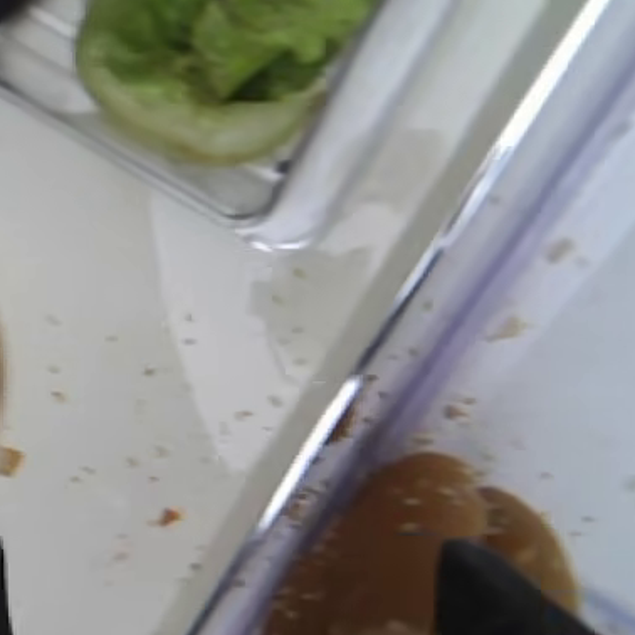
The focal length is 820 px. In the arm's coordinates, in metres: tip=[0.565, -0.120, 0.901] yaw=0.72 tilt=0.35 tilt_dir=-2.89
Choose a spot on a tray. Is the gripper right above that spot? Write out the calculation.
Tray: at (563, 350)
Where the gripper would land: (353, 399)
Error right in the image: about 0.055 m
Error up in the image: about 0.017 m
Image right, in the arm's axes = (cos(yaw), sin(yaw)) = (cos(0.72), sin(0.72)) = (0.752, 0.659)
Image up, in the arm's axes = (-sin(yaw), cos(yaw)) = (-0.659, 0.752)
Move = error right * image right + error up * image up = 0.055 * (0.752, 0.659) + 0.017 * (-0.659, 0.752) = (0.030, 0.049) m
Goal = tip + move = (0.565, -0.120) + (0.030, 0.049) = (0.595, -0.071) m
Length of the move = sqrt(0.030^2 + 0.049^2) = 0.057 m
Lined up (within 0.02 m)? 0.057 >= 0.02, so no
